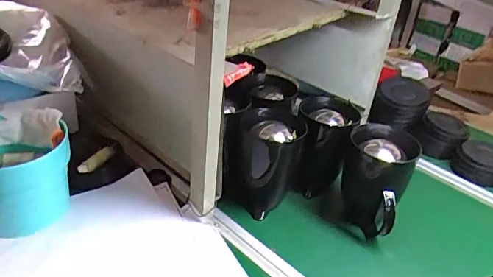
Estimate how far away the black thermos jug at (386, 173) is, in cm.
81.7
